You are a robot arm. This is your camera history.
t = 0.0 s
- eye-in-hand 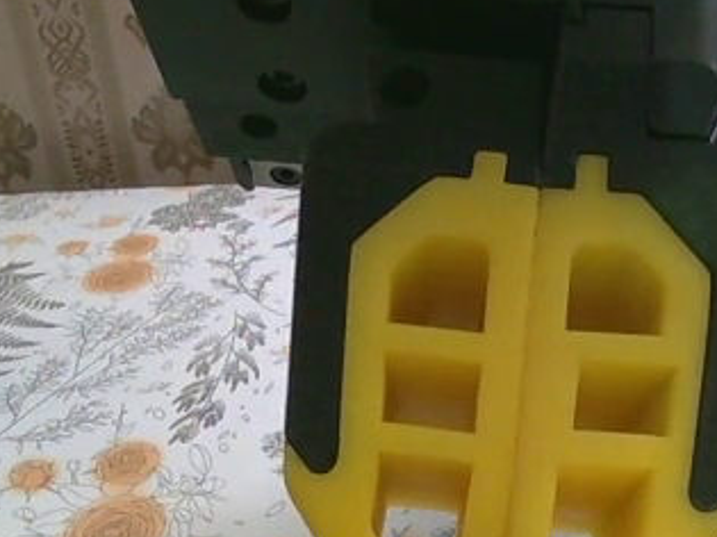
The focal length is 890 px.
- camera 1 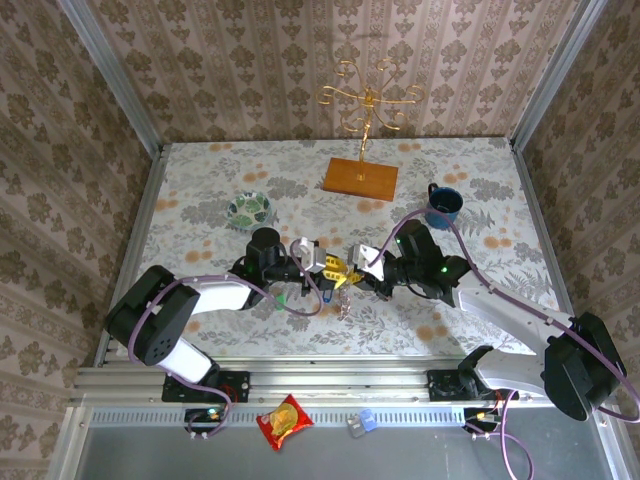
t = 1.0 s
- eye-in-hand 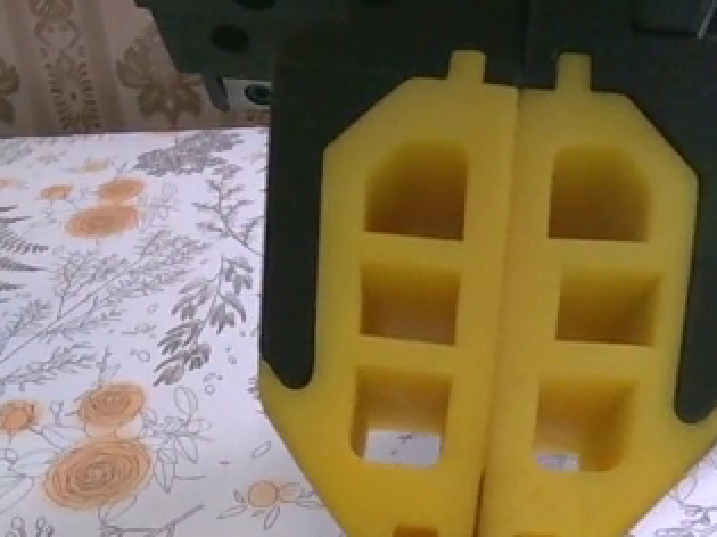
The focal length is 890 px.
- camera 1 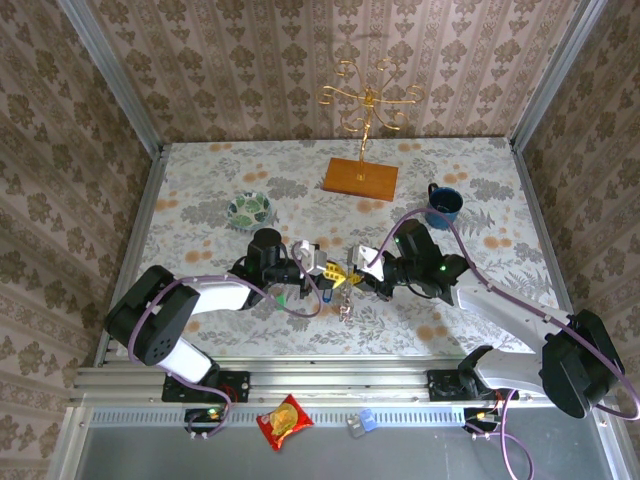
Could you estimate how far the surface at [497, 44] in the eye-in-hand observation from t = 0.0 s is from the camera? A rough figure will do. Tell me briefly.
Roughly 0.11 m from the viewpoint.
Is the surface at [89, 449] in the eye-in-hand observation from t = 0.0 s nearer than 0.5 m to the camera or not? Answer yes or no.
Yes
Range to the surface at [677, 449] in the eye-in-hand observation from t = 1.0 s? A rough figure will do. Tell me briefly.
The depth is 0.09 m.
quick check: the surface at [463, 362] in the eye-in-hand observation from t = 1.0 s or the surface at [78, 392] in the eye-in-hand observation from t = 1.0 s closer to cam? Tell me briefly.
The closer one is the surface at [463, 362] in the eye-in-hand observation from t = 1.0 s.
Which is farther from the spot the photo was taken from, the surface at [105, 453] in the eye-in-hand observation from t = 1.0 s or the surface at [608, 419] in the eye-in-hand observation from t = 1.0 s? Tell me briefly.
The farther one is the surface at [105, 453] in the eye-in-hand observation from t = 1.0 s.
